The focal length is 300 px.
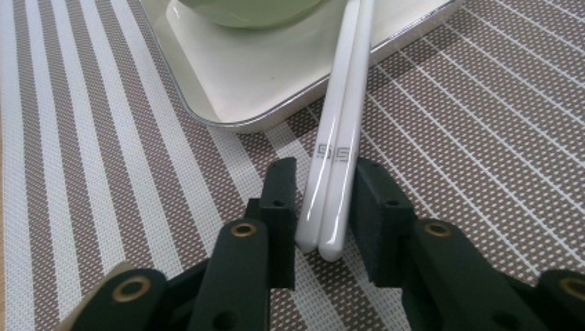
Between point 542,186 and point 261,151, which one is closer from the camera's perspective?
point 542,186

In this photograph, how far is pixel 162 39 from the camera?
165 mm

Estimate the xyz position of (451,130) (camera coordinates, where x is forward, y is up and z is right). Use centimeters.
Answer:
(11.9, 1.4, 6.3)

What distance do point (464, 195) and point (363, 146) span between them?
41 mm

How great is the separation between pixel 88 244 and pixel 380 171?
134 mm

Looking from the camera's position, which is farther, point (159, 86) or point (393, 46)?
point (159, 86)

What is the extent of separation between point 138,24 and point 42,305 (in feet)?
0.566

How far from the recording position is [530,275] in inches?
3.70

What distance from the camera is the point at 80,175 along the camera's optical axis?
0.510ft

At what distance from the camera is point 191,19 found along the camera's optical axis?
0.183 m

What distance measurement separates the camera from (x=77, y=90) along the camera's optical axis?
18.7 cm

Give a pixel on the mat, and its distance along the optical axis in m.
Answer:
[484,138], 0.115 m

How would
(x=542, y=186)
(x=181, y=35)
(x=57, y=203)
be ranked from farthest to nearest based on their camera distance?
(x=181, y=35), (x=57, y=203), (x=542, y=186)

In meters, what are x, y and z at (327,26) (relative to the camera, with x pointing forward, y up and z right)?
(0.154, 0.071, 0.018)

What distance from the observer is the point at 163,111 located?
0.527 feet

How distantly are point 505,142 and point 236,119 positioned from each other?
0.112 meters

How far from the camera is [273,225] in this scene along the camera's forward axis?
0.072 m

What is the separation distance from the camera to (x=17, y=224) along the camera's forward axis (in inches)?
5.98

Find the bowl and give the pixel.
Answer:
[242,10]
